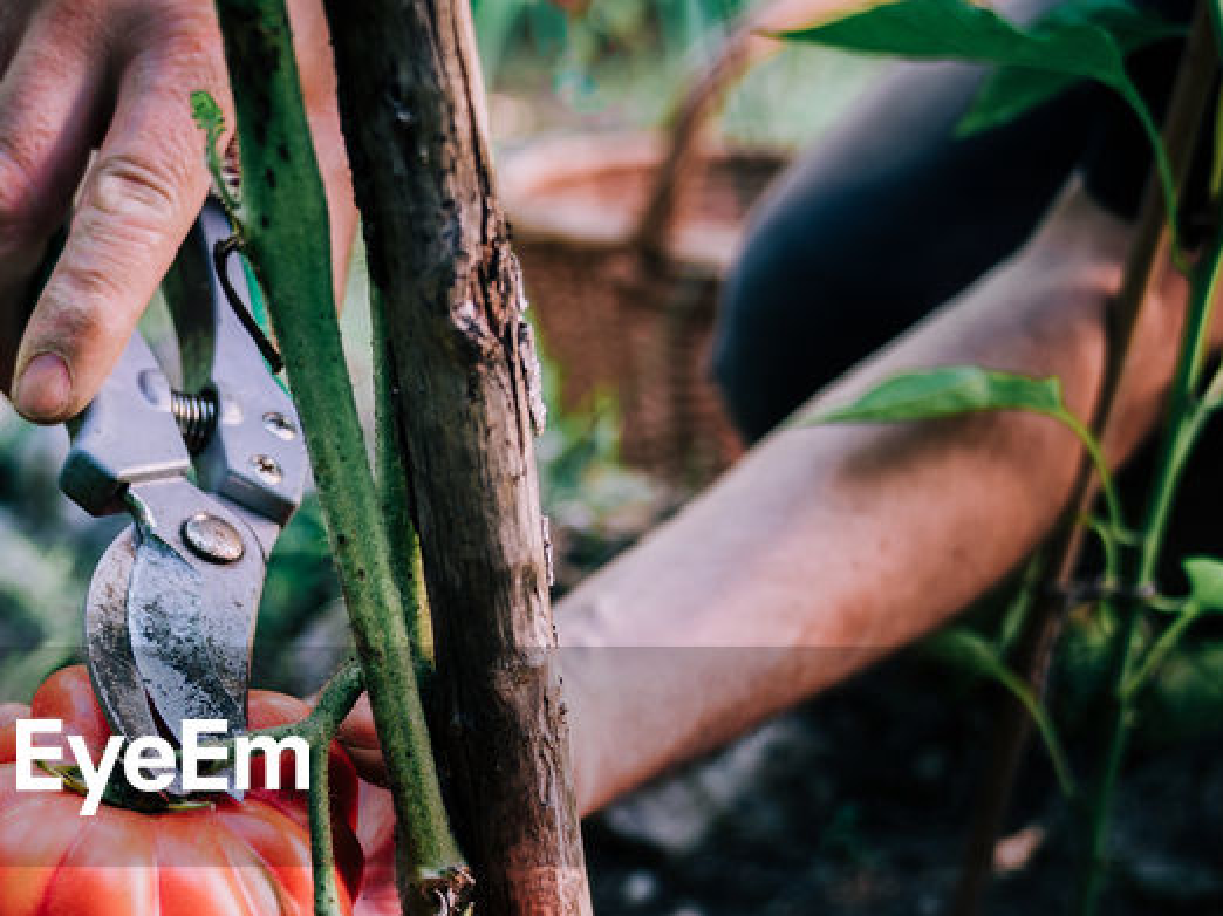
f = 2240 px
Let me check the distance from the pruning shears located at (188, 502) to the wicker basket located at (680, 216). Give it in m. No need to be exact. 0.96 meters
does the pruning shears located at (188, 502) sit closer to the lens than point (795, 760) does yes
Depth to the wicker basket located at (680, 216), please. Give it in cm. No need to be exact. 140 centimeters
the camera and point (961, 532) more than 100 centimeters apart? no
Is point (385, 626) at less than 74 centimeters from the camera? yes
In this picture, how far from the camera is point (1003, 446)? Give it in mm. 752 millimeters
